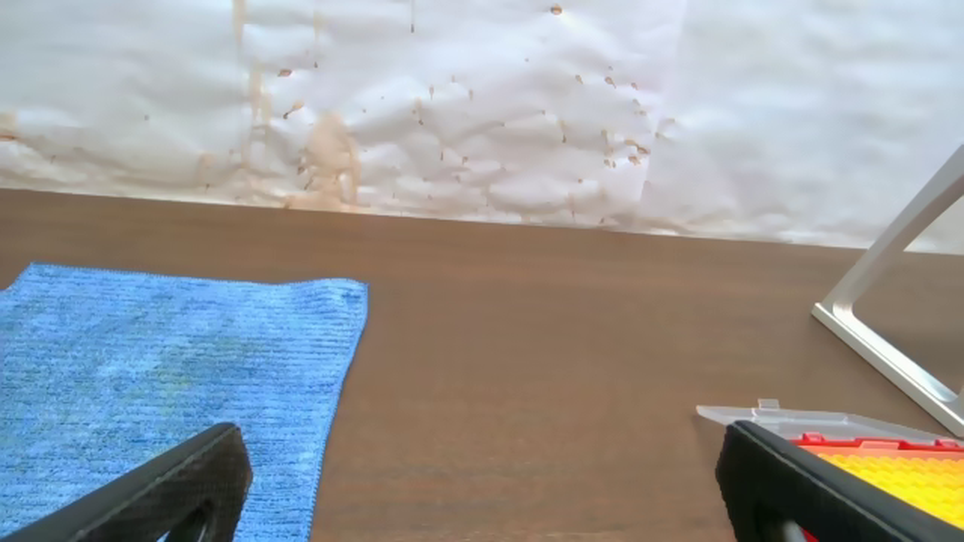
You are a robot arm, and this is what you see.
The z-distance from the camera to the tip box at x=865, y=449 is 24.7 cm.
To line up with the tip box at x=865, y=449, the gripper must shift right.
The left-right offset of the cloth at x=166, y=362 with respect to the end effector is 23.2 cm to the left.
